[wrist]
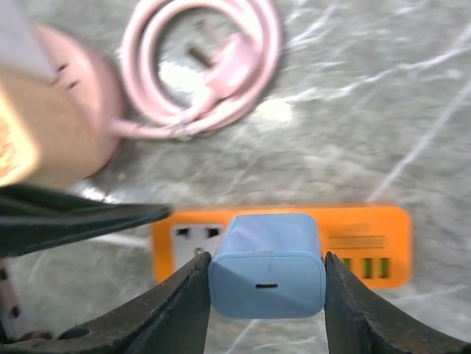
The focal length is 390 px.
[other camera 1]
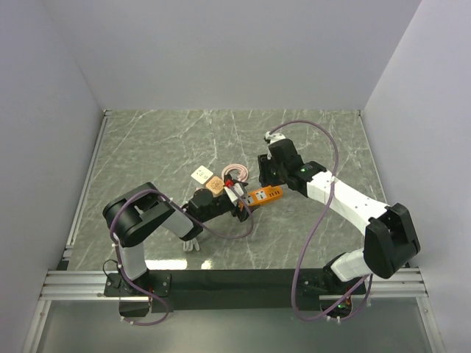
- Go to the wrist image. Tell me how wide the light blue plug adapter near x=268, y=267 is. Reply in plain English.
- About 0.041 meters.
